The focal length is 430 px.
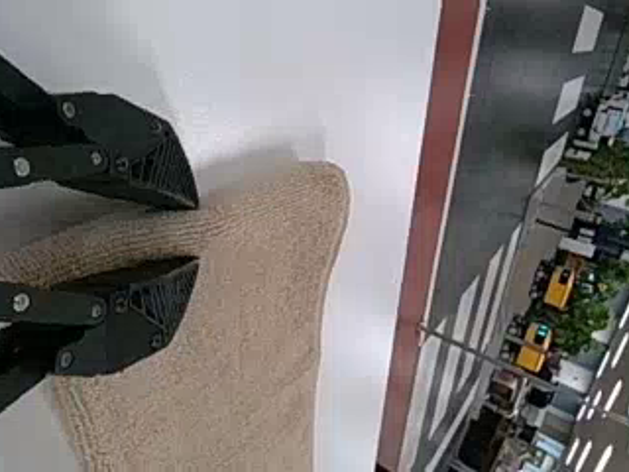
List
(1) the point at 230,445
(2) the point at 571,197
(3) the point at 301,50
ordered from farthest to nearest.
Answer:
(2) the point at 571,197 > (1) the point at 230,445 > (3) the point at 301,50

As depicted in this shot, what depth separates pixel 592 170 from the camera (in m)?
6.970

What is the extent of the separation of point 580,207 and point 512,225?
123.81 inches

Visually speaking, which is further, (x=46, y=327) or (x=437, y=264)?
(x=437, y=264)

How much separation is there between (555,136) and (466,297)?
2.959 metres

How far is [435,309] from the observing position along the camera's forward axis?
12.133 feet

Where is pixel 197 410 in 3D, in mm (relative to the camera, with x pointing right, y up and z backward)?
(-75, -113, -280)

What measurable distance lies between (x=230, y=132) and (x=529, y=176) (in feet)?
18.784

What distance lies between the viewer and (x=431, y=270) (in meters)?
3.229

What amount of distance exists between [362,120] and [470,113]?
9.063ft

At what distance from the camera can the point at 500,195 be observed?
426.3 cm

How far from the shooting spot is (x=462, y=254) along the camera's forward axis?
381.7cm

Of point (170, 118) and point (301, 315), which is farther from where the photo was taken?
point (301, 315)

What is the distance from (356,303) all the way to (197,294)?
212 mm

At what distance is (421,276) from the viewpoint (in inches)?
121.78

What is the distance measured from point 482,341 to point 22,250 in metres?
6.448

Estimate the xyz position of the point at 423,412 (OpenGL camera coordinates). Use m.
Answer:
(1.184, -1.906, -4.531)

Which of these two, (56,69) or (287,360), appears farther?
(287,360)

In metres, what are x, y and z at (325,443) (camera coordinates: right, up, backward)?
(0.013, -0.235, -0.481)

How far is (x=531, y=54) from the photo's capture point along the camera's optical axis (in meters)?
3.562

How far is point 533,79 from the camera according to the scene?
388.4cm

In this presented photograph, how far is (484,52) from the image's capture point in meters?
2.663

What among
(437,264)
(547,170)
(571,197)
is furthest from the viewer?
(571,197)
